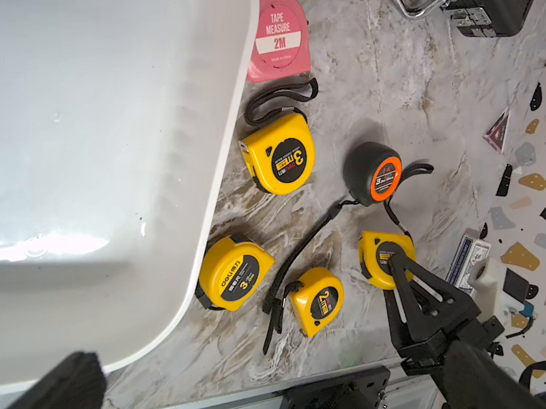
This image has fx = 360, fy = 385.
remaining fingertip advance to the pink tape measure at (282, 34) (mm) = 214
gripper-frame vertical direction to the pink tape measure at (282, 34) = up
